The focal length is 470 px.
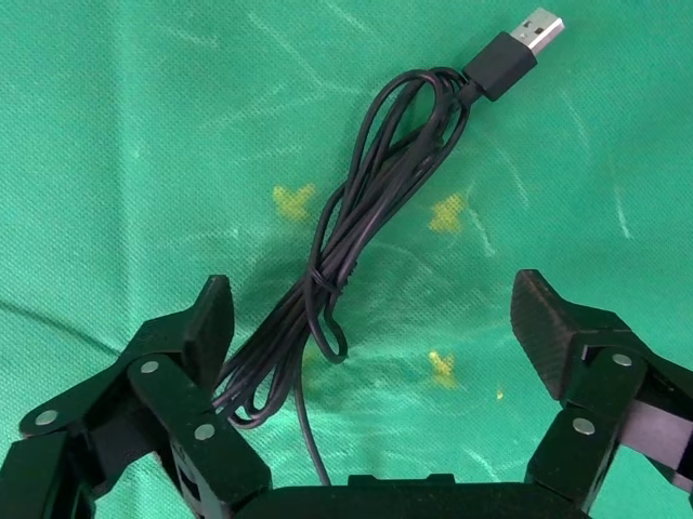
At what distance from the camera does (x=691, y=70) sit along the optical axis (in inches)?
7.15

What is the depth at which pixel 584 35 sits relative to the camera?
173 millimetres

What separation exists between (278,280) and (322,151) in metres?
0.05

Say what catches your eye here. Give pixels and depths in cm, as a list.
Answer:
- USB plug (530, 37): 15.7 cm

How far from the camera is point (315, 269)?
0.524 ft

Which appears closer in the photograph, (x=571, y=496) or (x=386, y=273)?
(x=571, y=496)

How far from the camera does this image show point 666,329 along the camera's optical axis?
198 millimetres

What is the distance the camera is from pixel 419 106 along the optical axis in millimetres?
166

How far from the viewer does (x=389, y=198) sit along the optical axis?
157mm

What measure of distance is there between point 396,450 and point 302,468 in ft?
0.12

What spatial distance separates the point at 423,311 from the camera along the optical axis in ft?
0.59

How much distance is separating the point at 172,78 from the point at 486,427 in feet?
0.57

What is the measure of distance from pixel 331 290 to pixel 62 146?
0.10 m

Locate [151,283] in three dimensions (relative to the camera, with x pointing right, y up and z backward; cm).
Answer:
(-6.7, -0.8, -16.1)

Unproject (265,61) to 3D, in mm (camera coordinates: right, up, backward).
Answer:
(-27, 66, -156)

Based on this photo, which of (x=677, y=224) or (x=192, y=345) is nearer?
(x=192, y=345)

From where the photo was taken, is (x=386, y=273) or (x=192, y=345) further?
(x=386, y=273)

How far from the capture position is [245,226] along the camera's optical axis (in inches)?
6.43
